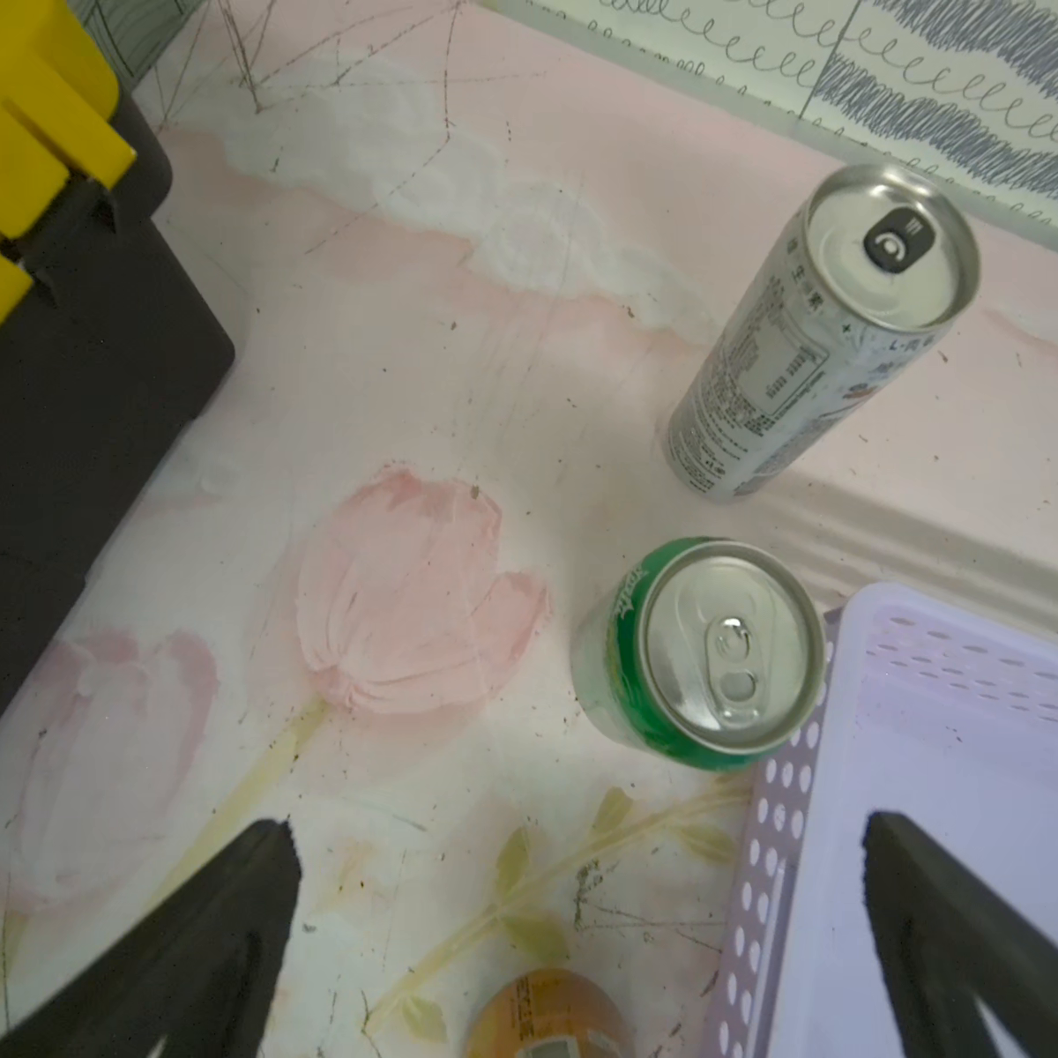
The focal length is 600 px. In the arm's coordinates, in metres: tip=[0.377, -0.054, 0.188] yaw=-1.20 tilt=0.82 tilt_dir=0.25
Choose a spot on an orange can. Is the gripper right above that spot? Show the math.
Orange can: at (550, 1016)
Going straight down, the gripper lands at: (529, 785)
Offset right in the image ≈ 0.005 m
Offset up in the image ≈ -0.063 m
Image right, in the arm's axes = (cos(yaw), sin(yaw)) = (cos(-1.20), sin(-1.20)) = (0.362, -0.932)
Image up, in the arm's axes = (-sin(yaw), cos(yaw)) = (0.932, 0.362)
Move = offset right × image right + offset up × image up = 0.005 × (0.362, -0.932) + (-0.063) × (0.932, 0.362) = (-0.057, -0.027) m
New position = tip + move = (0.377, -0.054) + (-0.057, -0.027) = (0.320, -0.081) m
Length of the move = √((-0.057)² + (-0.027)²) = 0.063 m
Lined up (within 0.02 m)? 0.063 ≥ 0.02, so no
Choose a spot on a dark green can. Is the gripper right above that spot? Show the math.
Dark green can: at (697, 648)
Going straight down, the gripper lands at: (529, 785)
Offset right in the image ≈ 0.040 m
Offset up in the image ≈ 0.039 m
Image right, in the arm's axes = (cos(yaw), sin(yaw)) = (cos(-1.20), sin(-1.20)) = (0.362, -0.932)
Image up, in the arm's axes = (-sin(yaw), cos(yaw)) = (0.932, 0.362)
Move = offset right × image right + offset up × image up = 0.040 × (0.362, -0.932) + 0.039 × (0.932, 0.362) = (0.051, -0.023) m
New position = tip + move = (0.377, -0.054) + (0.051, -0.023) = (0.428, -0.077) m
Length of the move = √(0.051² + (-0.023)²) = 0.056 m
Lined up (within 0.02 m)? 0.056 ≥ 0.02, so no
